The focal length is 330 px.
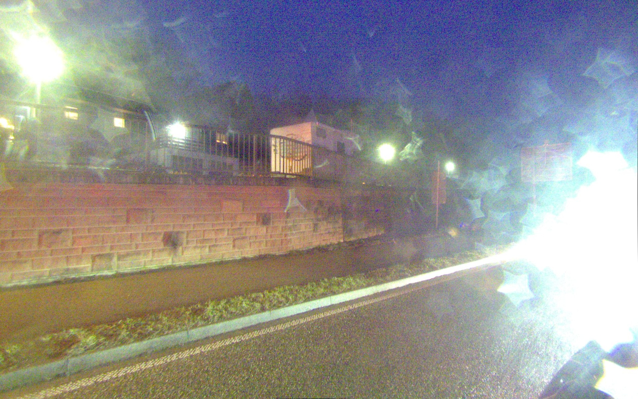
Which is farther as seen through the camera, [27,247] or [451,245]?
[451,245]

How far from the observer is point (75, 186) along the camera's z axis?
5.39 metres

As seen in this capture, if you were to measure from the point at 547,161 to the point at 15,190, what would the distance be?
28717 mm

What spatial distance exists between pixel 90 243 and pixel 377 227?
9864 mm

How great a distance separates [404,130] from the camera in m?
65.9

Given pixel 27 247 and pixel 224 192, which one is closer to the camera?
pixel 27 247

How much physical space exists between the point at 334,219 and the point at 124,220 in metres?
5.87

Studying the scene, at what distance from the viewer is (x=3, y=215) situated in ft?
15.9

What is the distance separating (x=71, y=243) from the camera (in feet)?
17.5

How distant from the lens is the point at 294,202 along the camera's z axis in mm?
8297

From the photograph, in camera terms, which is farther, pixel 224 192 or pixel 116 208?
pixel 224 192

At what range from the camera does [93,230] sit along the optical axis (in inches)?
218

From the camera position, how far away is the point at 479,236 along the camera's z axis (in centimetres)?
1198

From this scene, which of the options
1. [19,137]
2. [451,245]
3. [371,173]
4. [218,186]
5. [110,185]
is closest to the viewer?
[110,185]

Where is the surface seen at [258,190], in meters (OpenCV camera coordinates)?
(-1.30, -0.11, 7.54)

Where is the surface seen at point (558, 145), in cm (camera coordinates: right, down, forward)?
(1737, -343, 2350)

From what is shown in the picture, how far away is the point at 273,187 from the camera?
7798 mm

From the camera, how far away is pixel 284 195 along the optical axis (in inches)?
314

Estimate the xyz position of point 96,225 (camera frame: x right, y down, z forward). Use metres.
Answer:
(-3.69, 0.49, 5.58)

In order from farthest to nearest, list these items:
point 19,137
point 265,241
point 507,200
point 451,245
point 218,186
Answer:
1. point 507,200
2. point 19,137
3. point 451,245
4. point 265,241
5. point 218,186

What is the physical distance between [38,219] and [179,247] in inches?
85.9

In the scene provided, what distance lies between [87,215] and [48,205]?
1.74 feet

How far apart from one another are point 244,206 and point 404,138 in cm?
6351
